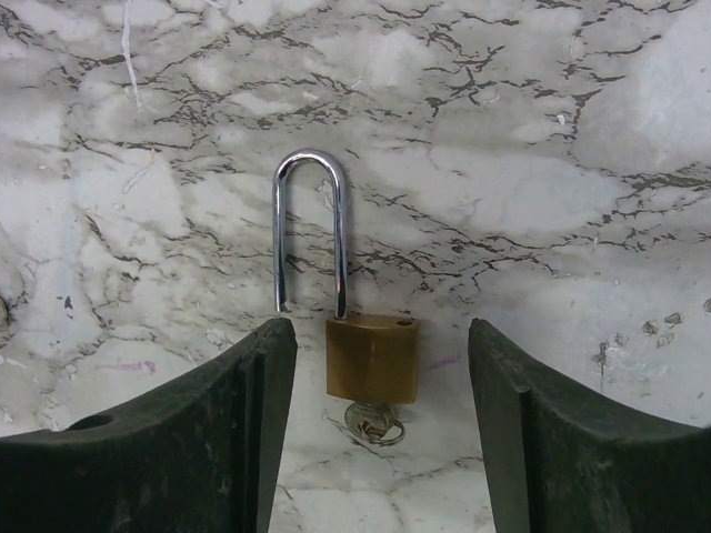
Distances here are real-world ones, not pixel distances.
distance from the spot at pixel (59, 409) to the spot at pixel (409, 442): 6 inches
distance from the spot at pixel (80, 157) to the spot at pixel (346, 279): 4 inches
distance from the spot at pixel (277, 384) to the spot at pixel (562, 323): 3 inches
